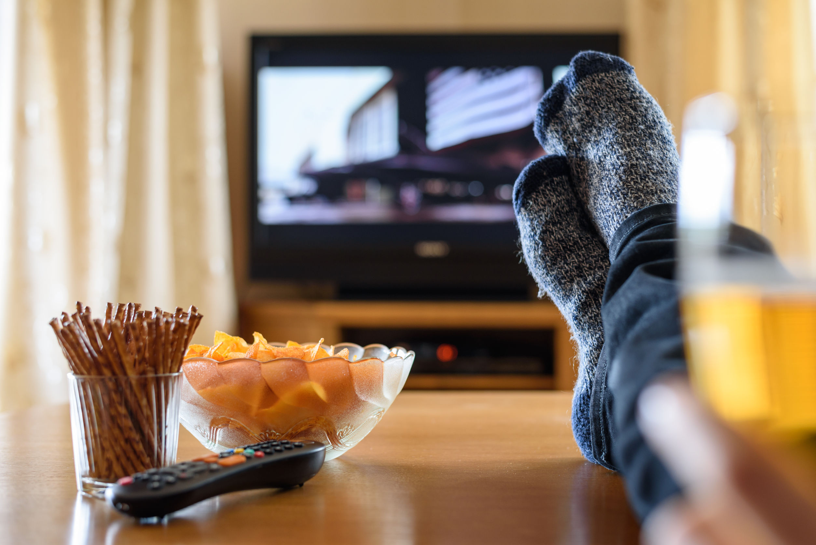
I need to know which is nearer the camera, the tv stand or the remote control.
remote control

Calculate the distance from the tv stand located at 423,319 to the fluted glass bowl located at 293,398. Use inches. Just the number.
71.6

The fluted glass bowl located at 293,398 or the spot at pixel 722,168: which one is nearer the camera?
spot at pixel 722,168

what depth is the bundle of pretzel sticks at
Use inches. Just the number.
31.9

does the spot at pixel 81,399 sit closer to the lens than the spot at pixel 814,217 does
no

